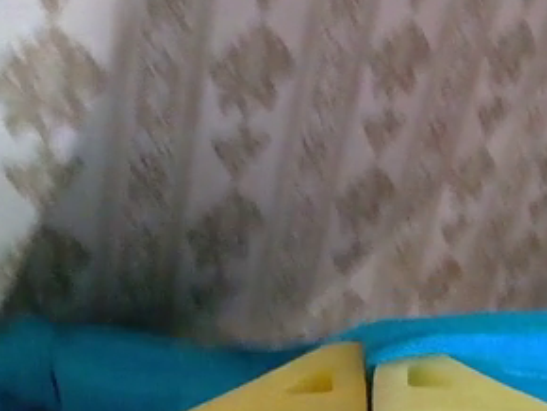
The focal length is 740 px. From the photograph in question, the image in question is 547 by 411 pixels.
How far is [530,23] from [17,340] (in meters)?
0.500

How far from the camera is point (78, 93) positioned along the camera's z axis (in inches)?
18.05

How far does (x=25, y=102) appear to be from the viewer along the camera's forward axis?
445 mm

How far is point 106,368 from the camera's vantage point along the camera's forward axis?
493 mm

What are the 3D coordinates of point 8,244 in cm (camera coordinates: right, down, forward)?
(-16.6, 2.3, 49.2)

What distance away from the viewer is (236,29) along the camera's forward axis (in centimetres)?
49.3

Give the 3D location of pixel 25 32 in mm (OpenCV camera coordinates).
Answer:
(-139, -98, 421)

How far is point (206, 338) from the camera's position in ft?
2.110

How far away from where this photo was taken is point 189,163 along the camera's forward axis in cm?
53.3

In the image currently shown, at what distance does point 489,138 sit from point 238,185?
0.932 feet

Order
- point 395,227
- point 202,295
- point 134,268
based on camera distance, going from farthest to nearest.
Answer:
1. point 395,227
2. point 202,295
3. point 134,268

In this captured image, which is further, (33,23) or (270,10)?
(270,10)

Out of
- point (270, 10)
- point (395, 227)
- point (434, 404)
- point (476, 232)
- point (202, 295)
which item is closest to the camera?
point (434, 404)

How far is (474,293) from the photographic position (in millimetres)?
859

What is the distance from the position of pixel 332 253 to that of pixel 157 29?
0.958 ft

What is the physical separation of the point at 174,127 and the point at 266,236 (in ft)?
0.482

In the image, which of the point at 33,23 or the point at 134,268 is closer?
the point at 33,23

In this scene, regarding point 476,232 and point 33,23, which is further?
point 476,232

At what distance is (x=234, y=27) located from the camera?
491mm

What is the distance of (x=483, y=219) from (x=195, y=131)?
0.394 metres

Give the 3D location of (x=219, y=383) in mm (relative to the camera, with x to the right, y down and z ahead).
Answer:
(-31, 108, 473)

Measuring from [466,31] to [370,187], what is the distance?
163mm

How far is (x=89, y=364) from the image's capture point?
497 mm
